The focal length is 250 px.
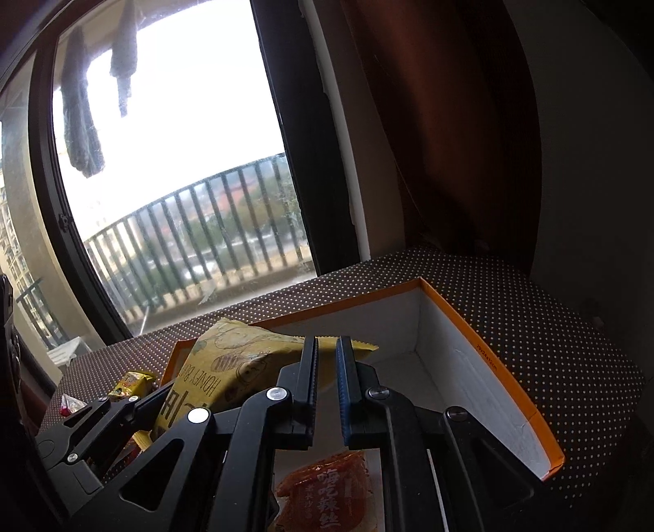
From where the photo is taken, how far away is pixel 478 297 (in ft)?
1.255

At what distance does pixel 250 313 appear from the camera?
0.486 m

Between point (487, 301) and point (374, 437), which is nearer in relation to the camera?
point (374, 437)

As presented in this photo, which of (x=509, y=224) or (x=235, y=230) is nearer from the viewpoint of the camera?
(x=509, y=224)

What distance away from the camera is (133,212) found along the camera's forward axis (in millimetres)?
534

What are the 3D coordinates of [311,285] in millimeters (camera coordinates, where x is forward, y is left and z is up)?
(530, 31, -8)

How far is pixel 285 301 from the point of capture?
0.495 metres

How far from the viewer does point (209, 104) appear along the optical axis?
1.539 ft

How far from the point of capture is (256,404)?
0.227 feet

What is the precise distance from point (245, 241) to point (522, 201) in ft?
2.290

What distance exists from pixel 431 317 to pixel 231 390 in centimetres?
21.5

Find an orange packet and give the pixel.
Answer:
[323, 491]

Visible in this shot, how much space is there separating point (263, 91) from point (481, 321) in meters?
0.687

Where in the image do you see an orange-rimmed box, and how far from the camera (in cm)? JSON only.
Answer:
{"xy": [482, 356], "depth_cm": 16.8}

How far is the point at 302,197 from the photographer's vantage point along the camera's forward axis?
0.617 m

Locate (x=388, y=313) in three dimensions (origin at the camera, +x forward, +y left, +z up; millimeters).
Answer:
(272, -68, -35)

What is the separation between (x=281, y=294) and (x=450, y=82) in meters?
0.518

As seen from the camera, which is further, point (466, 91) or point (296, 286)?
point (296, 286)

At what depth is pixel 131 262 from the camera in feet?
1.944
